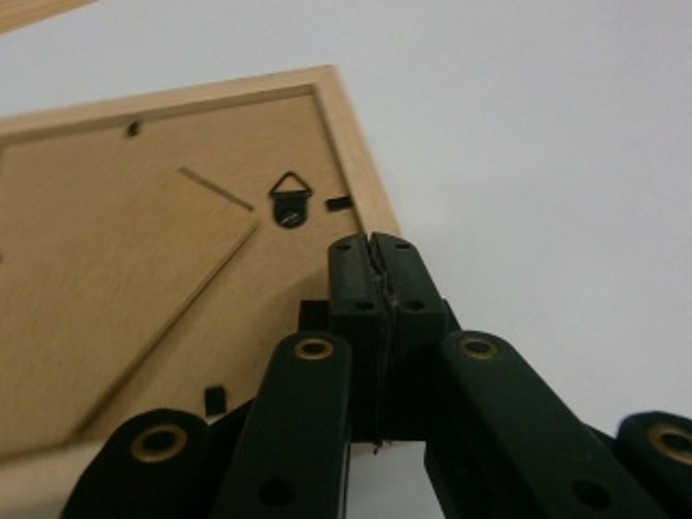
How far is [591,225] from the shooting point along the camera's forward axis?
0.160 m

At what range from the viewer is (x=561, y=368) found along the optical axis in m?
0.132

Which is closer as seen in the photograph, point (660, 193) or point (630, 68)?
point (660, 193)

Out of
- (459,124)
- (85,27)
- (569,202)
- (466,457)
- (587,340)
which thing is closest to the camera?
(466,457)

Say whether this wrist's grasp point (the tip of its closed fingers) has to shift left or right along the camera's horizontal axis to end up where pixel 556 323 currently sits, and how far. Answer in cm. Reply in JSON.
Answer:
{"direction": "right", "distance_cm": 5.7}

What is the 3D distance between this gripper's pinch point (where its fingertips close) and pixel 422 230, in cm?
5.3

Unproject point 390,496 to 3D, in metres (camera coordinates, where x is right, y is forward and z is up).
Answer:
(0.011, 0.113, -0.057)

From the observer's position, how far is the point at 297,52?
8.53 inches

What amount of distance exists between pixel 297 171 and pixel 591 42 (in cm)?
15.6

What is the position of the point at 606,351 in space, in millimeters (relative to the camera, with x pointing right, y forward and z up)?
(73, 135, -26)

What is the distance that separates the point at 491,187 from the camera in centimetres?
17.0

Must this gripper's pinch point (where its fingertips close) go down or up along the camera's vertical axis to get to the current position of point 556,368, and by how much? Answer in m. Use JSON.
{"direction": "down", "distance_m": 0.023}

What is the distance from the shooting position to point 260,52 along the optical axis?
0.217m

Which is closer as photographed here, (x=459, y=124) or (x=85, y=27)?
(x=459, y=124)

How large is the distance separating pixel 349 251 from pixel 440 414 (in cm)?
3.9

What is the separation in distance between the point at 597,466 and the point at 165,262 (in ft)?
0.398

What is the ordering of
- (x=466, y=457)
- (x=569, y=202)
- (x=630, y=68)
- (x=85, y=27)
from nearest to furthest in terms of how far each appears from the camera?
1. (x=466, y=457)
2. (x=569, y=202)
3. (x=630, y=68)
4. (x=85, y=27)

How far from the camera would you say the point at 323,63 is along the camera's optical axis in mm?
211

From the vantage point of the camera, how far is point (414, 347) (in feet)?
0.259

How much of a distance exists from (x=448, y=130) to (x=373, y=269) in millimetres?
111

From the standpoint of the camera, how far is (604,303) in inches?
5.66

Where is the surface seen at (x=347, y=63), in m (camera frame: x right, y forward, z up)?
(0.000, 0.211, 0.088)

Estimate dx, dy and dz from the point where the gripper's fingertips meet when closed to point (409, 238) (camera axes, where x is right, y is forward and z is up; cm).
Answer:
(1.7, 4.3, 1.4)

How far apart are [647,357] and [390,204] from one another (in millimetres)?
87

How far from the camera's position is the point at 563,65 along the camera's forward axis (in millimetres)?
210

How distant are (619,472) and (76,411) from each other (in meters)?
0.104

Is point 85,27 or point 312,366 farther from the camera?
point 85,27
